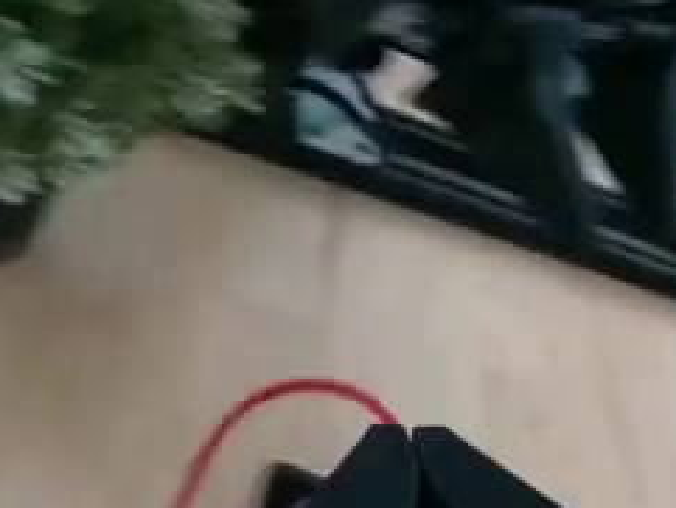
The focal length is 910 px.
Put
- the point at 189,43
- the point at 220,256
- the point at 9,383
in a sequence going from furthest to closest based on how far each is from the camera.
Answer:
the point at 220,256 → the point at 9,383 → the point at 189,43

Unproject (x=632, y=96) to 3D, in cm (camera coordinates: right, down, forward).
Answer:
(10.7, -5.7, 33.8)

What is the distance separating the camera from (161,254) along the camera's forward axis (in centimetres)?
46.7

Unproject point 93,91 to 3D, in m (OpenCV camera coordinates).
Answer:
(-0.083, -0.055, 0.311)

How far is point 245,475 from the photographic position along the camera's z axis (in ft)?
1.287

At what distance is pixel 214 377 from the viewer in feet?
1.394

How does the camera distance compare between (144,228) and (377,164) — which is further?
(377,164)

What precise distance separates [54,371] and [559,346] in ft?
0.971

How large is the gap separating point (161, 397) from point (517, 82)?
21.3cm

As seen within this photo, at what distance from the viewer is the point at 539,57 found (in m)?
0.291

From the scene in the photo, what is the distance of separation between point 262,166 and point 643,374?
263 mm

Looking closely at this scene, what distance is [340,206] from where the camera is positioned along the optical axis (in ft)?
1.813

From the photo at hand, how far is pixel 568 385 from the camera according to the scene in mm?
521

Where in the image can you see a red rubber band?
(214, 484)

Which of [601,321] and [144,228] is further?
[601,321]

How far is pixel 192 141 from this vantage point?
0.541 meters

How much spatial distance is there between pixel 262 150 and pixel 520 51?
28.1 centimetres

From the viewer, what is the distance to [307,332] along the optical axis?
0.468 meters
